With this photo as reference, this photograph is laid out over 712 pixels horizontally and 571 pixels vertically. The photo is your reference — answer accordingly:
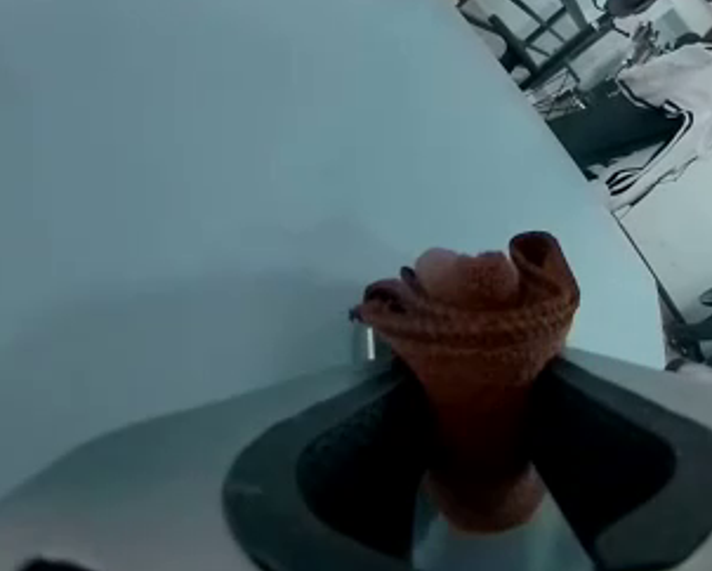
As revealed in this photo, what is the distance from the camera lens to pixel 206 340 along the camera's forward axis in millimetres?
112

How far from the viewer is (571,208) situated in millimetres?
357

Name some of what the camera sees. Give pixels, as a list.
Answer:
- cloth (472, 307)

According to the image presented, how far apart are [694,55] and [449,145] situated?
0.704m

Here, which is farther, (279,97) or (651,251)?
(651,251)

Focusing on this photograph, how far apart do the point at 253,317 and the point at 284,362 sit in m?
0.017

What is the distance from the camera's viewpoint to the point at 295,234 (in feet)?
0.470

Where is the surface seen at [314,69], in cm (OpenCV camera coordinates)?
(-3.0, -12.2, 18.7)

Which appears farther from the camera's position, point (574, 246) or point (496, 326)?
point (574, 246)

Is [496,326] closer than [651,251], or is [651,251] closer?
[496,326]

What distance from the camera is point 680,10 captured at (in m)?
1.959

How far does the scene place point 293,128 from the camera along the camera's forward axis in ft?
0.532

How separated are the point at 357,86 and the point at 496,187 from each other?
5.32 inches

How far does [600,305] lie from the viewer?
28.5 cm

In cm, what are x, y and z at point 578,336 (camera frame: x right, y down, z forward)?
(15.8, 4.6, 23.5)

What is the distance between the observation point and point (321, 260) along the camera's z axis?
14.5cm

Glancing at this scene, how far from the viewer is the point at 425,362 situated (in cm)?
8.9

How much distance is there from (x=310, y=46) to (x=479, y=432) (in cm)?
22.0
